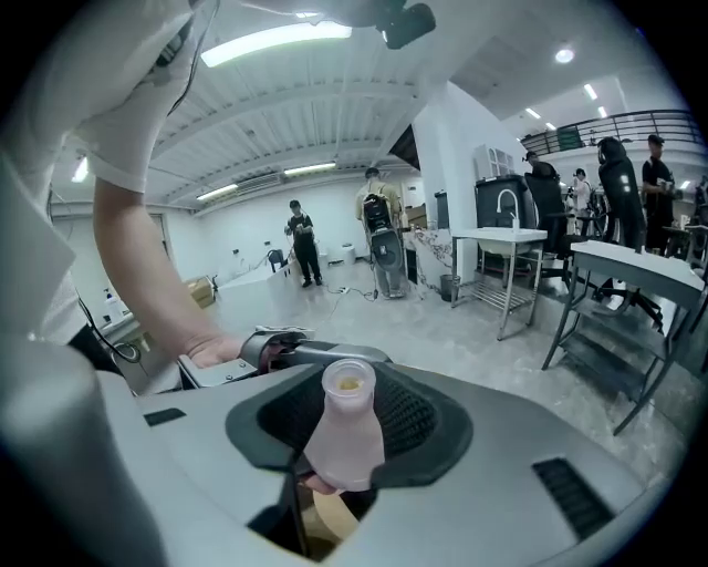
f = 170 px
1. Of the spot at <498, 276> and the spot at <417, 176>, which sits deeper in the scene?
The spot at <417, 176> is further.
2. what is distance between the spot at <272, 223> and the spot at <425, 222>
Somewhere around 4.26m.
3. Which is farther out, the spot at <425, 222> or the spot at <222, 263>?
The spot at <222, 263>, it's more distant.
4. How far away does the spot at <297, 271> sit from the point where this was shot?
Roughly 3.13m from the viewpoint.
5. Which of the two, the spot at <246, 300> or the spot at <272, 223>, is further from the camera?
The spot at <272, 223>, I'd say.
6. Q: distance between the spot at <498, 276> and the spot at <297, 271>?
Straight line: 3.09m.
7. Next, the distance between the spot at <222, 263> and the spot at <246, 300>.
4.19m or so.
